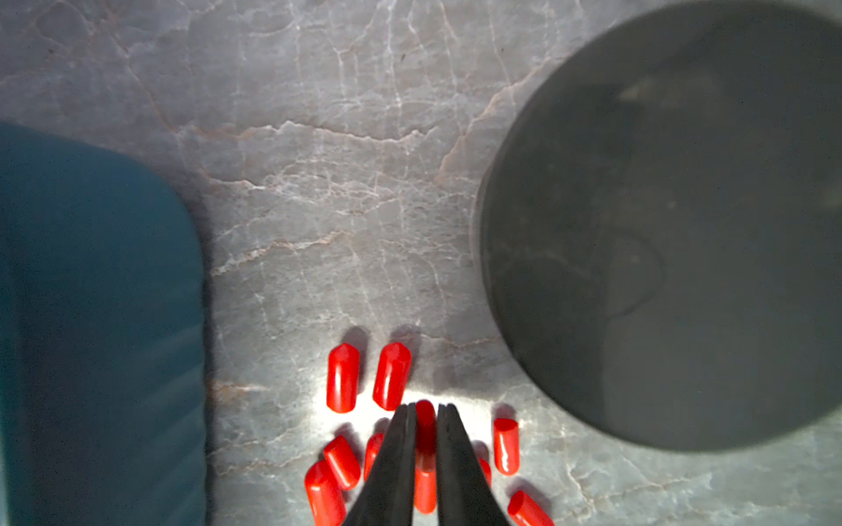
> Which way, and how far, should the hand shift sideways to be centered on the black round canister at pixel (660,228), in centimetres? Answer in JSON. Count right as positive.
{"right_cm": 3.7}
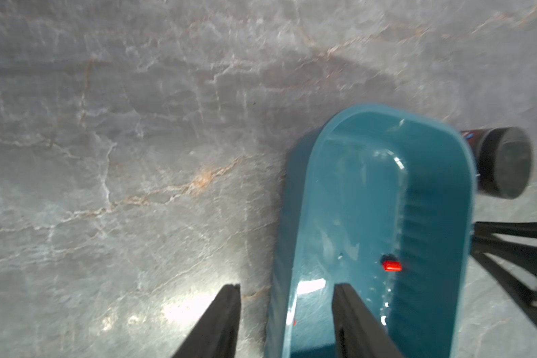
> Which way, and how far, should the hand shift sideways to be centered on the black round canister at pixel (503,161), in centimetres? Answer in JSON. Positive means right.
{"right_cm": 21.8}
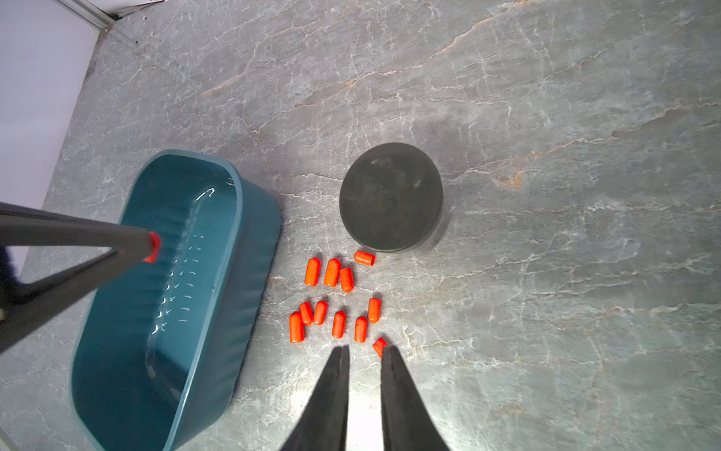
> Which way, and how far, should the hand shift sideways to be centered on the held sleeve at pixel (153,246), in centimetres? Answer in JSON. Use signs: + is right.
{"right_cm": -13.2}
